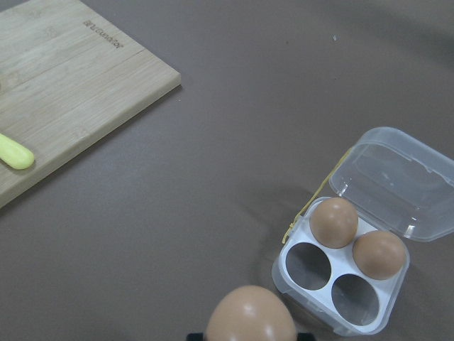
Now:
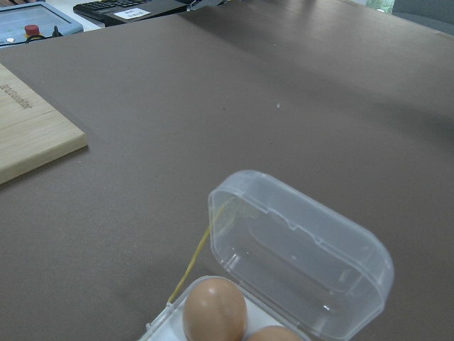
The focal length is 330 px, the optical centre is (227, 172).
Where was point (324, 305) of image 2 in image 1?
[412, 217]
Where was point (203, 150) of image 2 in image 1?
[280, 87]
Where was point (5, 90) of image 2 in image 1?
[90, 27]
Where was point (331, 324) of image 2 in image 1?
[417, 228]
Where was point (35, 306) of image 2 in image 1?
[190, 220]
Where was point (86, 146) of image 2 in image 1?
[180, 84]
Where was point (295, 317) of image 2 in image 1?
[387, 224]
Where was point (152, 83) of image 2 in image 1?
[216, 14]
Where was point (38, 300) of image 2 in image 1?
[191, 216]
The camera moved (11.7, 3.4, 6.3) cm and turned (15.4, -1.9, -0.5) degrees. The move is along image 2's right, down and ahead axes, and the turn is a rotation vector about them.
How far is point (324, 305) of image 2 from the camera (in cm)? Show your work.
Same point in image 1: (412, 217)
Lens distortion: small
With the camera's turn undone = (412, 217) rotated by (-15.4, 1.9, 0.5) degrees = (441, 317)
Disparity in x = 441 - 324 = 117 px
Pixels from centre = 441 - 227 = 214 px
Depth = (focal length · move right - pixels from centre · move ahead) / disparity = (330 · 11.7 - 214 · 6.3) / 117 = (3861 - 1348.2) / 117 = 2512.8 / 117 = 21.5 cm
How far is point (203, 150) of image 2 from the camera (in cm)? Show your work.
Same point in image 1: (280, 87)
Lens distortion: small
With the camera's turn undone = (280, 87) rotated by (-15.4, 1.9, 0.5) degrees = (290, 178)
Disparity in x = 290 - 203 = 87 px
Pixels from centre = 290 - 227 = 63 px
Depth = (focal length · move right - pixels from centre · move ahead) / disparity = (330 · 11.7 - 63 · 6.3) / 87 = (3861 - 396.9) / 87 = 3464.1 / 87 = 39.8 cm
